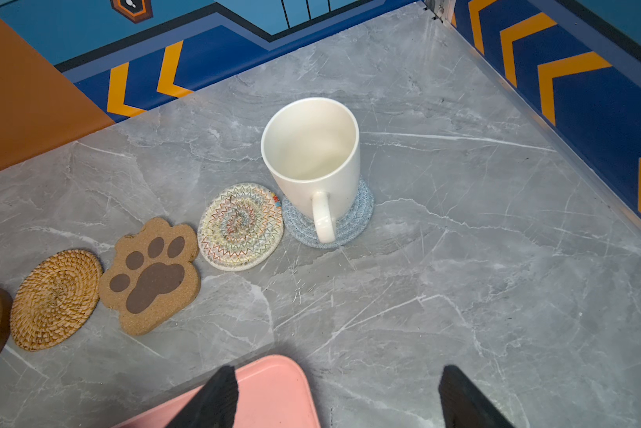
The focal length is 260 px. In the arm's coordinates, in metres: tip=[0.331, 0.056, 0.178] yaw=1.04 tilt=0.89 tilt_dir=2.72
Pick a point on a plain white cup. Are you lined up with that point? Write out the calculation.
Plain white cup: at (310, 155)
Going straight down, the gripper lands at: (364, 363)
Gap right in the image ~ -0.045 m
Gap up in the image ~ 0.181 m
Image right, in the arm's axes = (cos(yaw), sin(yaw)) = (cos(1.04), sin(1.04)) = (0.506, 0.862)
Image up, in the arm's axes = (-sin(yaw), cos(yaw)) = (-0.862, 0.506)
Move = gap right * image right + gap up * image up = -0.045 * (0.506, 0.862) + 0.181 * (-0.862, 0.506) = (-0.179, 0.053) m
Goal = tip + move = (0.331, 0.056) + (-0.179, 0.053) = (0.152, 0.109) m
Length of the move = sqrt((-0.179)**2 + 0.053**2) = 0.187 m
Lined up (within 0.02 m)? 0.187 >= 0.02, so no
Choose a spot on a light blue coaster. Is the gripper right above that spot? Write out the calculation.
Light blue coaster: at (350, 228)
Going straight down, the gripper lands at: (364, 363)
Gap right in the image ~ -0.011 m
Gap up in the image ~ 0.127 m
Image right, in the arm's axes = (cos(yaw), sin(yaw)) = (cos(1.04), sin(1.04)) = (0.506, 0.862)
Image up, in the arm's axes = (-sin(yaw), cos(yaw)) = (-0.862, 0.506)
Move = gap right * image right + gap up * image up = -0.011 * (0.506, 0.862) + 0.127 * (-0.862, 0.506) = (-0.115, 0.055) m
Goal = tip + move = (0.331, 0.056) + (-0.115, 0.055) = (0.216, 0.111) m
Length of the move = sqrt((-0.115)**2 + 0.055**2) = 0.127 m
Lined up (within 0.02 m)? 0.127 >= 0.02, so no
